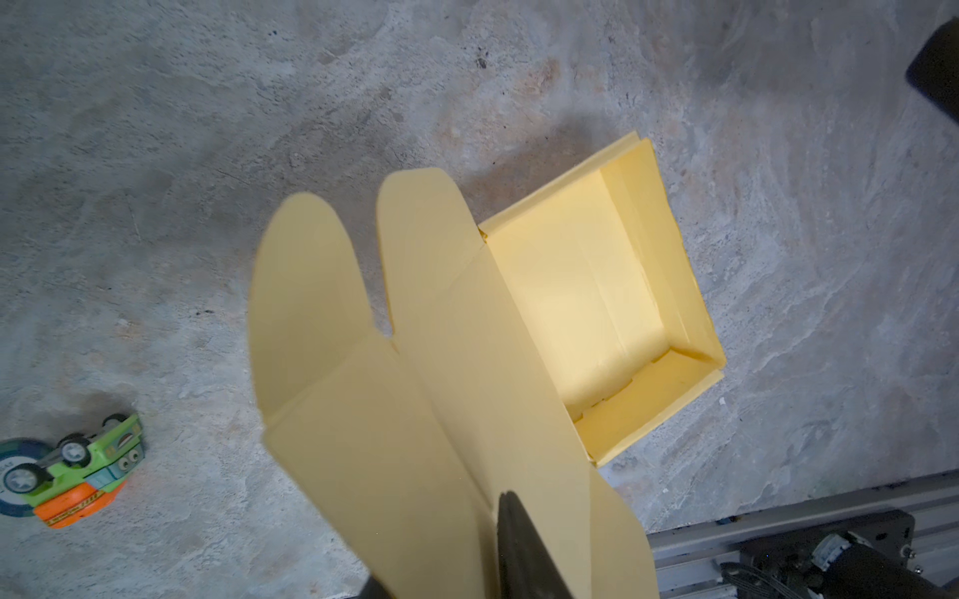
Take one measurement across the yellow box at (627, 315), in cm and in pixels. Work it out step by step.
Actual span ≈ 16.5 cm
Opposite edges: (560, 176), (674, 413)
Span in pixels = sqrt((674 - 560)^2 + (413 - 176)^2) = 263 px
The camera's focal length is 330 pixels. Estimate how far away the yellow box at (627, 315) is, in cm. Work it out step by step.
Distance from the camera = focal length * actual span / span in pixels = 330 * 16.5 / 263 = 20.7 cm
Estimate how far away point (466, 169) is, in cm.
21.0
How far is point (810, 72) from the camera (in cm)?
25.3
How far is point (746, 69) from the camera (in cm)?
24.2
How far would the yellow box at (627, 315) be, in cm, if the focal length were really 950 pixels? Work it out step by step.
Distance from the camera = focal length * actual span / span in pixels = 950 * 16.5 / 263 = 59.6 cm
